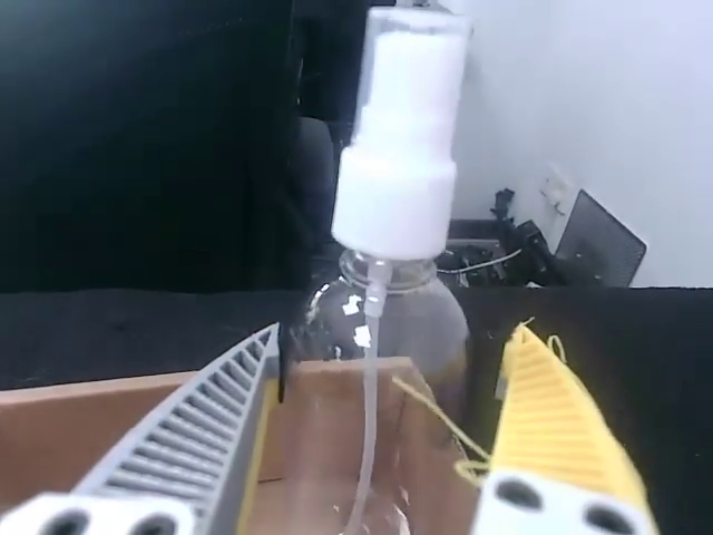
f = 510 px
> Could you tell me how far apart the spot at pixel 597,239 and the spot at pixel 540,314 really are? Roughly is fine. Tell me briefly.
roughly 39 in
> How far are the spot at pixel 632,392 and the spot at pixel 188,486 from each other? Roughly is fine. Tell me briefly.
Looks like 9 in.
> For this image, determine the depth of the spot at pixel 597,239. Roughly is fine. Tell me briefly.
Roughly 46 in.
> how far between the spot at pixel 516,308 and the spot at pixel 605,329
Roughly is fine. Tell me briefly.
That's roughly 2 in.
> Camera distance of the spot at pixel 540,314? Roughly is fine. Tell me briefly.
The depth is 12 in.
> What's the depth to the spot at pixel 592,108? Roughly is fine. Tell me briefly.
Around 48 in.
